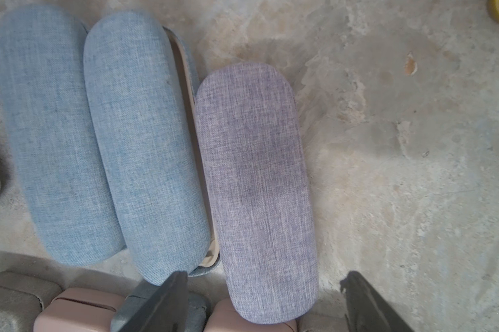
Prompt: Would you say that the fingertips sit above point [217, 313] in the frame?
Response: Yes.

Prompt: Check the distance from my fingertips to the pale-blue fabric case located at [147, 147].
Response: Roughly 9.5 cm.

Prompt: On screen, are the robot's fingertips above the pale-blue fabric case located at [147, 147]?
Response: No.

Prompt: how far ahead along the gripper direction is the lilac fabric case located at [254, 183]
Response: Roughly 4.7 cm.

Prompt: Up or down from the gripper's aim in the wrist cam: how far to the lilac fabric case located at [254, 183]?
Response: Up: 1.4 cm.

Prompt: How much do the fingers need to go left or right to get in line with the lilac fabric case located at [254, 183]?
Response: Left: 0.7 cm.

